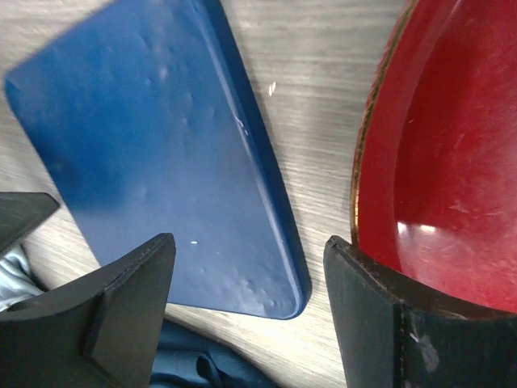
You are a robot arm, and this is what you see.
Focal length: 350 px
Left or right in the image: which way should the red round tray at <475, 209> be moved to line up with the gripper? Left
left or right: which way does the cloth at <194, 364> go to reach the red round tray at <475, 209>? Right
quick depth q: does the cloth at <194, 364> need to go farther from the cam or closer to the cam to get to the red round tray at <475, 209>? Closer
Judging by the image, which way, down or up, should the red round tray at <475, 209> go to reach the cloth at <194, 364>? Down
